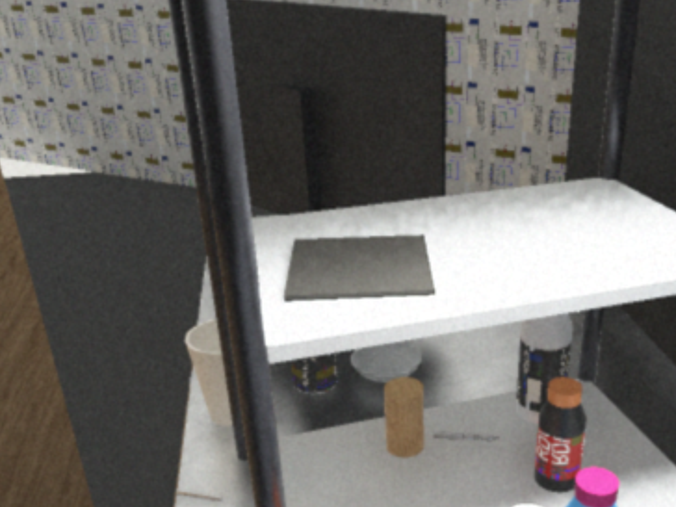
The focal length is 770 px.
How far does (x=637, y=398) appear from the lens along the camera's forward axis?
84.0 cm

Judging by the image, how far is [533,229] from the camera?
0.649m

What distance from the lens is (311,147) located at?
112.8 cm

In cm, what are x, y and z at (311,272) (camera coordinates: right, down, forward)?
(-2.0, 1.4, 57.8)

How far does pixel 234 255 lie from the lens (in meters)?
0.451

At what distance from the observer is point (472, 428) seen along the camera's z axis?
2.587ft

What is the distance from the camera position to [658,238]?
2.023 ft

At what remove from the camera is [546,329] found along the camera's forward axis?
2.448ft

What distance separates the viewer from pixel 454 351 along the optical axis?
0.962 meters

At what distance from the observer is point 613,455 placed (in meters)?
0.729
